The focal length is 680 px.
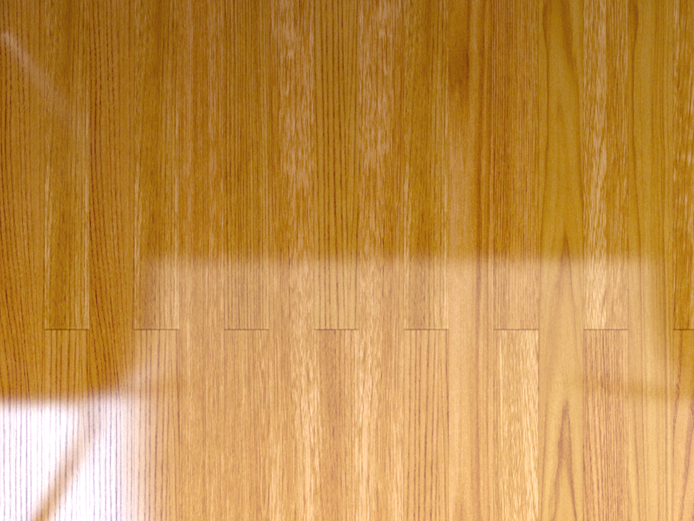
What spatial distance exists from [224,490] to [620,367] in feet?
0.79

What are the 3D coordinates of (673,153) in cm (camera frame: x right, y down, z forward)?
(19, -6, 40)

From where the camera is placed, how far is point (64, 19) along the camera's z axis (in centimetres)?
39

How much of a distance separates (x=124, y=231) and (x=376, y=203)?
0.15 metres

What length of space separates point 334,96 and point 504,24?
107 millimetres

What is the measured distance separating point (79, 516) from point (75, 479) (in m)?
0.02

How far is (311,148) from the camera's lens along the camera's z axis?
0.39 metres

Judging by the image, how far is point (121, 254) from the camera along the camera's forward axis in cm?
39

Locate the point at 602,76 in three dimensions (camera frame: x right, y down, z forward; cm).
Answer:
(15, -11, 39)

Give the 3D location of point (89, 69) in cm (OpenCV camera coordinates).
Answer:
(-15, -11, 39)

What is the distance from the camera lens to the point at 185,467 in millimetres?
393

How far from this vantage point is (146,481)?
0.39 metres

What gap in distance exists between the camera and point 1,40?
1.27 feet

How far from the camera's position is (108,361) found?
39cm

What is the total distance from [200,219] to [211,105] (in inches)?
2.6

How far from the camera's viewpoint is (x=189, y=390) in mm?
392

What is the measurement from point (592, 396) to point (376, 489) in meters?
0.14

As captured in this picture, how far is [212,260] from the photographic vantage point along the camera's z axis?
391 mm
